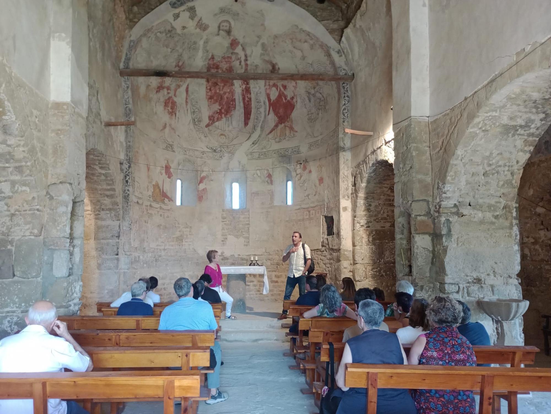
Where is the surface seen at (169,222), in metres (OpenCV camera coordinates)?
(-3.02, 0.46, 13.38)

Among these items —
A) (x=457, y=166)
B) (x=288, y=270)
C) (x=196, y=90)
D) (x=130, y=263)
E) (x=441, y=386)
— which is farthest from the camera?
(x=196, y=90)

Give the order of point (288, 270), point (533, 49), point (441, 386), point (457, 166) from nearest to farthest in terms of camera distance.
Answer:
1. point (441, 386)
2. point (533, 49)
3. point (457, 166)
4. point (288, 270)

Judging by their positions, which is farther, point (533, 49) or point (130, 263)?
point (130, 263)

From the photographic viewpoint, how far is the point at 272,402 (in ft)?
15.7

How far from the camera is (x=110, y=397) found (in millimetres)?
2975

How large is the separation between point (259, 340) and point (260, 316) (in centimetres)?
184

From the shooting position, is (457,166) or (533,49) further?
(457,166)

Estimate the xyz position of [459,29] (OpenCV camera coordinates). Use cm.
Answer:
(250, -242, 636)

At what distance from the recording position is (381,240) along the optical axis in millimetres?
11484

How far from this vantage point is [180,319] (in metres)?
4.86

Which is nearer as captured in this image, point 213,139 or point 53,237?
point 53,237

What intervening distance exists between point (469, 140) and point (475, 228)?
4.50 ft

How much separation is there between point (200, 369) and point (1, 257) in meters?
3.60

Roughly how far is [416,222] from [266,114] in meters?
8.52

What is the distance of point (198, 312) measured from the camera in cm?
487

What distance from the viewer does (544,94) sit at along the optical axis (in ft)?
17.3

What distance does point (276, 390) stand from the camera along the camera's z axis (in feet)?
17.1

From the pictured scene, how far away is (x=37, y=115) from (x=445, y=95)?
579cm

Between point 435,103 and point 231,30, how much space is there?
25.3 ft

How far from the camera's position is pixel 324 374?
452 centimetres

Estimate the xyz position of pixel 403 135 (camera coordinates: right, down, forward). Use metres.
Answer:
(2.05, -1.14, 7.48)

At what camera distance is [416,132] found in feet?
23.6
